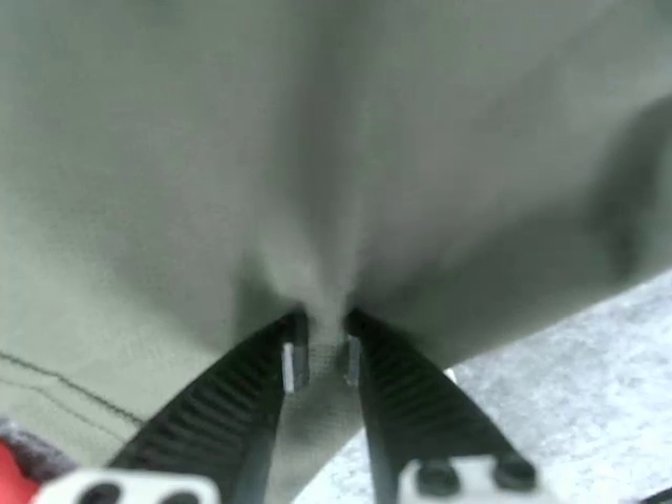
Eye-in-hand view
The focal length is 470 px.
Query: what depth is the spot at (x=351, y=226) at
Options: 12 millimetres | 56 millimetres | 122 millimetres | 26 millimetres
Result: 122 millimetres
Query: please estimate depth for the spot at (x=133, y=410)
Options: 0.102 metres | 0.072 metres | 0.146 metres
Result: 0.146 metres
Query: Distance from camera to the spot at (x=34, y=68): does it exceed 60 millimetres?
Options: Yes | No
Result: Yes
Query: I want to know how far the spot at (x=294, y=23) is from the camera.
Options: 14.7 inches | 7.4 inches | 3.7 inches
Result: 3.7 inches
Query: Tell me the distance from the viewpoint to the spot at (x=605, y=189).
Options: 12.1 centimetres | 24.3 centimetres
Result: 12.1 centimetres
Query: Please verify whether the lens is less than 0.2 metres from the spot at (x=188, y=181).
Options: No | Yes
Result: Yes
